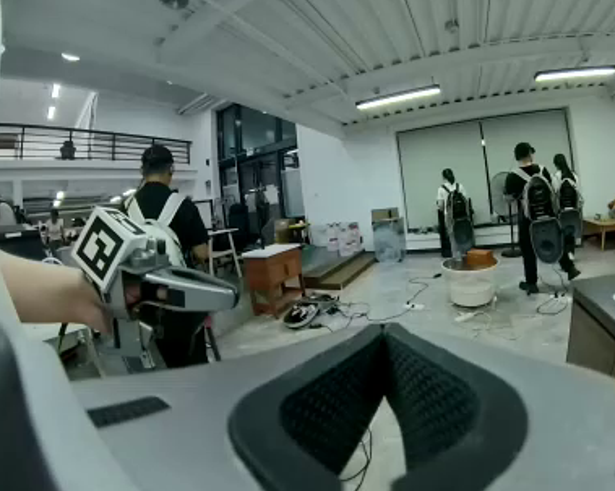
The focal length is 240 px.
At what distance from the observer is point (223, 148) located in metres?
8.270

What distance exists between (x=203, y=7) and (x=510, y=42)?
10.314ft

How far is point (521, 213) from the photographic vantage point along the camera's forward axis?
6.158 ft

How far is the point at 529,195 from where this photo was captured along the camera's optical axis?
1658 mm

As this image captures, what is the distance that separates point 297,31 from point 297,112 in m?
1.908

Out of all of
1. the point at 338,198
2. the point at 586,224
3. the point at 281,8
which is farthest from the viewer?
the point at 338,198

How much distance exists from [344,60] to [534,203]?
8.893 feet

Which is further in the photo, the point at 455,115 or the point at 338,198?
the point at 338,198

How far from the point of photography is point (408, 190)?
188.14 inches

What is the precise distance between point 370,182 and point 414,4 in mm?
3806

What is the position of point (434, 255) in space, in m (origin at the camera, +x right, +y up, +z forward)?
(2.437, -0.249, 4.366)

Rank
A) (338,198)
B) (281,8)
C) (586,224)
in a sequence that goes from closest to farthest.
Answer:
(281,8) → (586,224) → (338,198)

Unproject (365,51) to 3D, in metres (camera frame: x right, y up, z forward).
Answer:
(0.545, 2.213, 2.213)

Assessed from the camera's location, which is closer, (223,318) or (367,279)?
(223,318)

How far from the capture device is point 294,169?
6569mm

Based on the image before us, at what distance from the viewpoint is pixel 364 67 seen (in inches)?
101.47

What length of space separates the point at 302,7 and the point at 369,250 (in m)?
4.621

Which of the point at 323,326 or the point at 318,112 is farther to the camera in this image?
the point at 318,112

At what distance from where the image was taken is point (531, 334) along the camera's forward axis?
4.664ft

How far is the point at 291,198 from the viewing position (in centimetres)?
681.9

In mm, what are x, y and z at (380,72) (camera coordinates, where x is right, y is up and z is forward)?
(826, 2219, 2549)

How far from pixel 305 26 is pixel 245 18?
562 millimetres

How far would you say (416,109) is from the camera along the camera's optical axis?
408.1cm
